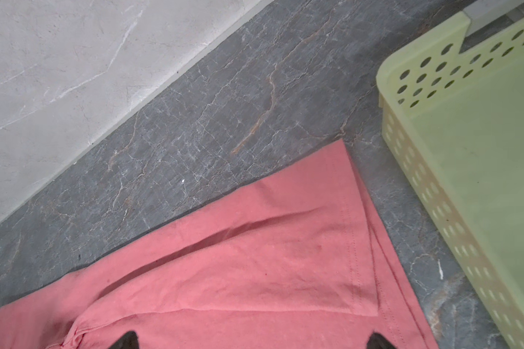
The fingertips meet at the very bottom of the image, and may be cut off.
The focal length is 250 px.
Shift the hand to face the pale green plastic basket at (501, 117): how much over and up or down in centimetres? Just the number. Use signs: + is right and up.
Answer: (+21.1, +5.5)
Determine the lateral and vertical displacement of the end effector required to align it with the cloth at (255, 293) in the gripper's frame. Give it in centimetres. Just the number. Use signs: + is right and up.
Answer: (+0.4, -11.2)
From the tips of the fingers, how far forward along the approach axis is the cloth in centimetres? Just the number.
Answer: 13.4
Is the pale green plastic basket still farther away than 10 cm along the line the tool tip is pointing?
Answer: Yes.
